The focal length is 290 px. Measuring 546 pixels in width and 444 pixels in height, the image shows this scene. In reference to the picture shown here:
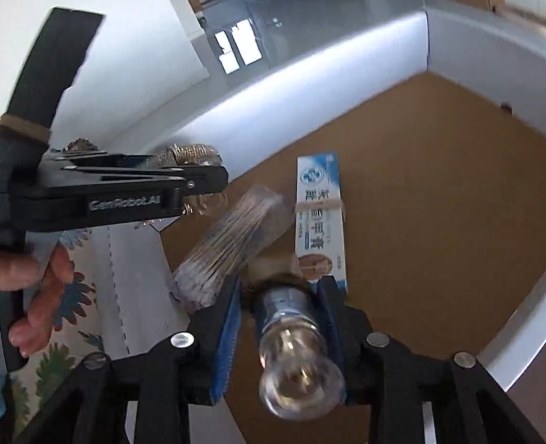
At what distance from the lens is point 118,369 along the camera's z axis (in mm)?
68

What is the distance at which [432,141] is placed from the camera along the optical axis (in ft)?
1.114

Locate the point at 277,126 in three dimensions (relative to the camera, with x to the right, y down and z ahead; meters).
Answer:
(0.006, -0.129, 0.381)

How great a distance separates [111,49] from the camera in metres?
1.316

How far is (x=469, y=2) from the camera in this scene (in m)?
1.620

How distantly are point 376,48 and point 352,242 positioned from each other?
0.267 metres

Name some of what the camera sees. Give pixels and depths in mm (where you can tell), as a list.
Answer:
- box wall (319, 73): 338 mm
- clear capped bottle (296, 359)

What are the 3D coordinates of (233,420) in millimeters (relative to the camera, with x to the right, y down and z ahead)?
(-37, 189, 230)

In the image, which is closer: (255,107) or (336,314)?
(336,314)

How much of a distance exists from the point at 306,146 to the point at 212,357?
0.369 meters

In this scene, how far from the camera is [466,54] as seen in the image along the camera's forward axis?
0.292m

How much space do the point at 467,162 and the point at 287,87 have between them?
9.77 inches

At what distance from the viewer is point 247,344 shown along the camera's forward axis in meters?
0.274

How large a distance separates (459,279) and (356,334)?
224mm

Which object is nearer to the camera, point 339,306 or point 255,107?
point 339,306

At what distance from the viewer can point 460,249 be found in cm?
25.5

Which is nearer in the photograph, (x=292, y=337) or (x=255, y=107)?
(x=292, y=337)

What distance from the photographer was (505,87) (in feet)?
0.875
